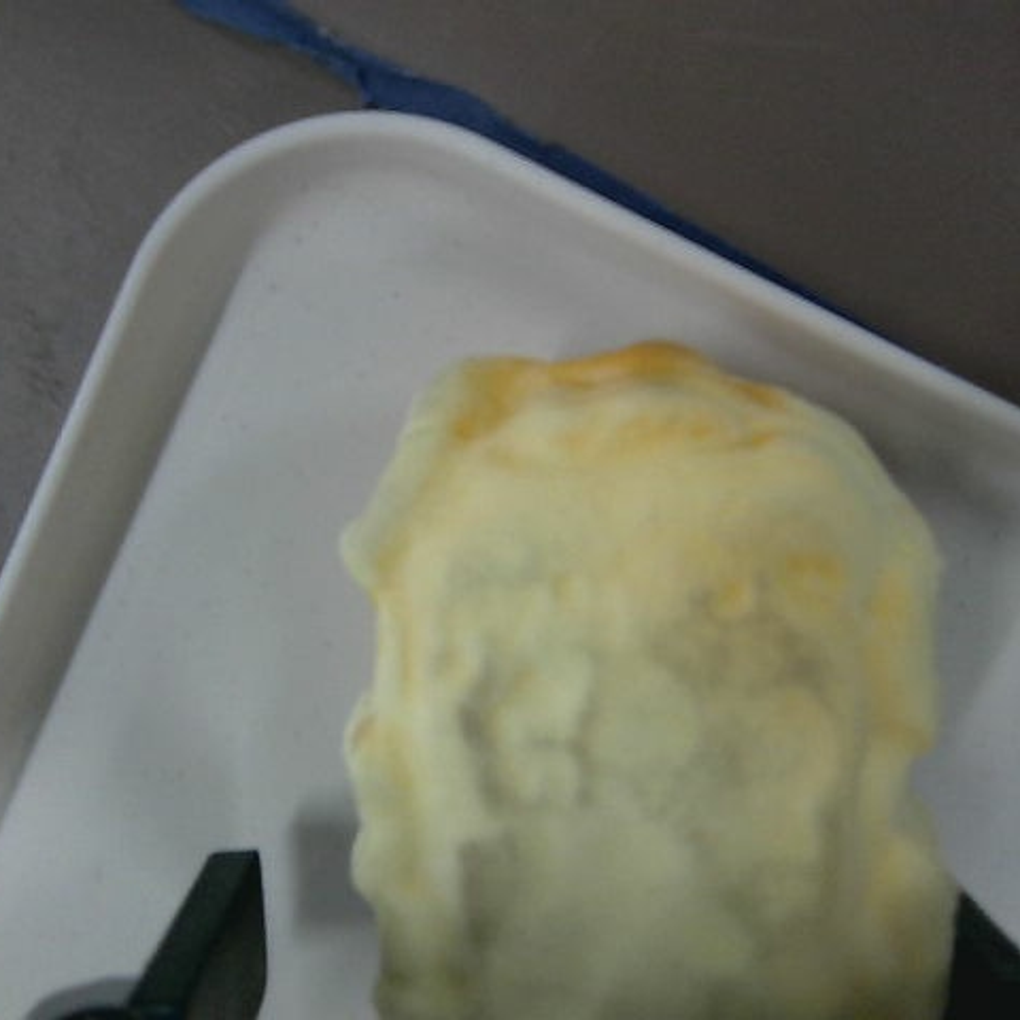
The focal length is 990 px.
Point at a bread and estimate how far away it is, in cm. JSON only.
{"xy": [638, 732], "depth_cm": 10.2}
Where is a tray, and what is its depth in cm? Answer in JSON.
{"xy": [166, 670], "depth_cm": 14.6}
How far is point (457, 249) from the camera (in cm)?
13.7
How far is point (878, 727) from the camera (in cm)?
10.5
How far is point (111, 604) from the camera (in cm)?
14.5
